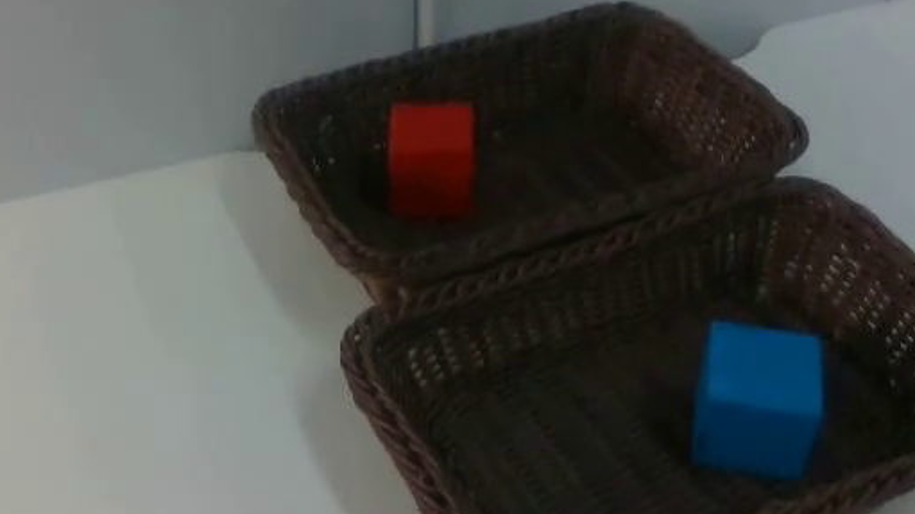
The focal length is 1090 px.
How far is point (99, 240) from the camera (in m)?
0.690
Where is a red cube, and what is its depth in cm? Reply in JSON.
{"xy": [432, 135], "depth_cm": 63.9}
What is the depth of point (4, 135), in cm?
68.6
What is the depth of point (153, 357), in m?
0.615
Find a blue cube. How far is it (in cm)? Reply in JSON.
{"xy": [758, 421], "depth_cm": 50.0}
